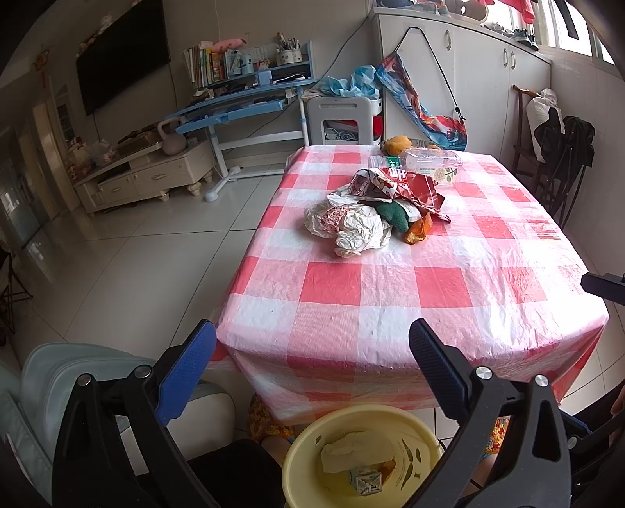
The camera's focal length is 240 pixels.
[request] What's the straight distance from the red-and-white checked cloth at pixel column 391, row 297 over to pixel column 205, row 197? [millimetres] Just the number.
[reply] 1388
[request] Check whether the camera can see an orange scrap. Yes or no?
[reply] Yes
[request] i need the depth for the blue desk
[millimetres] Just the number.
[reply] 886
